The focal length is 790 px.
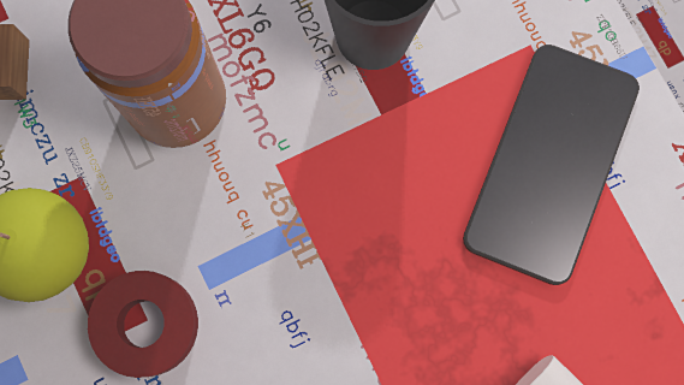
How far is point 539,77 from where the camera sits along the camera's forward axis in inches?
22.46

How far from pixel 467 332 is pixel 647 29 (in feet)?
2.941

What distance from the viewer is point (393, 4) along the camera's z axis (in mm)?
583

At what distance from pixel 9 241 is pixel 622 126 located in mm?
415

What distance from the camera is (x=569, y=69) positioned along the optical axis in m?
0.572

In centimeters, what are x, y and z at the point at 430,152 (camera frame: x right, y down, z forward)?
(6.3, -2.8, 56.8)

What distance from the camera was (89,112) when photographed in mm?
572

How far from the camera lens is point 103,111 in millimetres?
572

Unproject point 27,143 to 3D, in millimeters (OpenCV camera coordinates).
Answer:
(-226, -35, 567)

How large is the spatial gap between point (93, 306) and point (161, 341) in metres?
0.052

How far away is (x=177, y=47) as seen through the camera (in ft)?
1.431

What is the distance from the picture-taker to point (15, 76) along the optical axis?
0.554 m

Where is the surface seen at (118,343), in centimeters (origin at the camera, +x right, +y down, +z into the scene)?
(-14.9, 10.0, 52.0)

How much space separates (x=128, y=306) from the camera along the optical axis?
532 millimetres

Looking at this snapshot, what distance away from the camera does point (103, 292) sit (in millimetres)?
527
